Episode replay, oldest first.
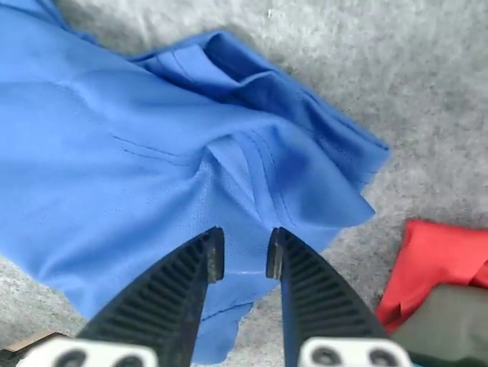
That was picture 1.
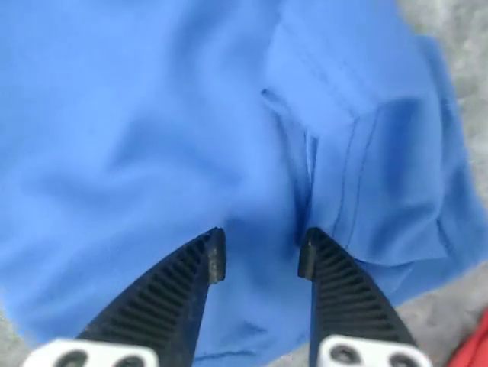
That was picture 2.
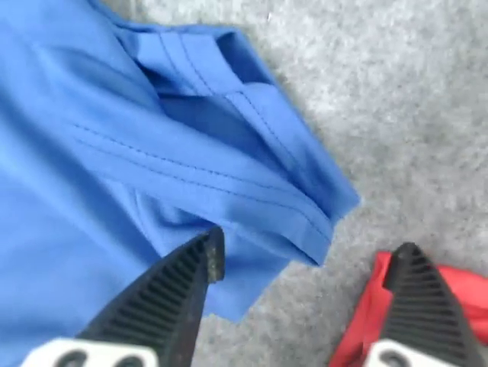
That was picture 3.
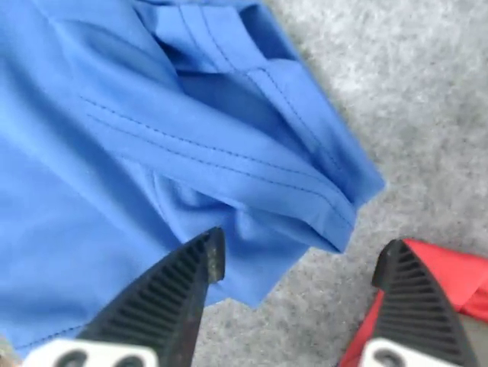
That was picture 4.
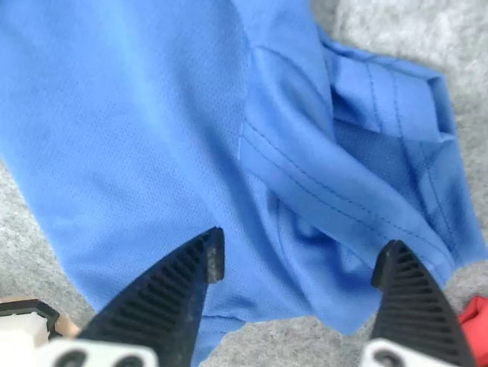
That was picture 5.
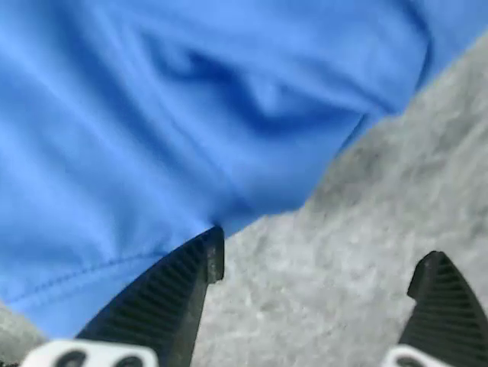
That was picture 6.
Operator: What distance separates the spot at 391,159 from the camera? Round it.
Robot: approx. 13 centimeters
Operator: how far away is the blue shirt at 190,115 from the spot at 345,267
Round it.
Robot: approx. 9 centimeters
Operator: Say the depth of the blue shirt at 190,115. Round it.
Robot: approx. 12 centimeters
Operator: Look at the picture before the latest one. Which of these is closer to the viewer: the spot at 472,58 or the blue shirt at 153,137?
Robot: the spot at 472,58
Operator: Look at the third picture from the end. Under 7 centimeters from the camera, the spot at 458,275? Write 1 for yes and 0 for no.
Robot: 0
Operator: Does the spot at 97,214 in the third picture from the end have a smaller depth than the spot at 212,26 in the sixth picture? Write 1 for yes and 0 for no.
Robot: 0
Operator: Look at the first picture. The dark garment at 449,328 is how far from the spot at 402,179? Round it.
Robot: approx. 7 centimeters
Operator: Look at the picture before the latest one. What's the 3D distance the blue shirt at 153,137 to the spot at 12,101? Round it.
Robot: approx. 6 centimeters
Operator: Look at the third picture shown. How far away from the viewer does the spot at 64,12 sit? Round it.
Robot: approx. 11 centimeters
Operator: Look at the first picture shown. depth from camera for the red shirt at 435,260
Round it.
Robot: approx. 16 centimeters
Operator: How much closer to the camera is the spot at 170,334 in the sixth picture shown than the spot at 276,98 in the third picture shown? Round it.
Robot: 5 centimeters
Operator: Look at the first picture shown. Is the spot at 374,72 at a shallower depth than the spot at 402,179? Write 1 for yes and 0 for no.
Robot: 1
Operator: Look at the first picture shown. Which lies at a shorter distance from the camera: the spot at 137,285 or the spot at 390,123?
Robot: the spot at 137,285
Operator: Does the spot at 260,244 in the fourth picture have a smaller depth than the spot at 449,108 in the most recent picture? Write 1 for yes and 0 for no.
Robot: 0
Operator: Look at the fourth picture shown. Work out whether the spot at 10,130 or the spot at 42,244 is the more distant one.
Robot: the spot at 42,244
